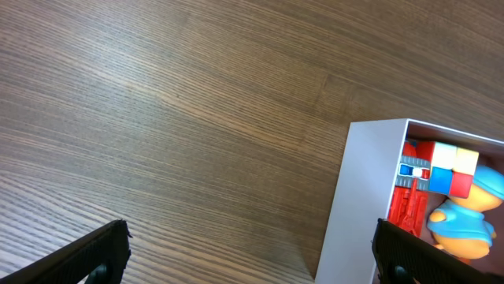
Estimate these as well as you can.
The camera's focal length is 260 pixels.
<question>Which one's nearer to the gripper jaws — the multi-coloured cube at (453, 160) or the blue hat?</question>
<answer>the multi-coloured cube</answer>
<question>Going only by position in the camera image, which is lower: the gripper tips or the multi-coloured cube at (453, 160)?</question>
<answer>the gripper tips</answer>
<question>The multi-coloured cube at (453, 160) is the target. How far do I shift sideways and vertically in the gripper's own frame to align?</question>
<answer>right 199 mm / down 53 mm</answer>
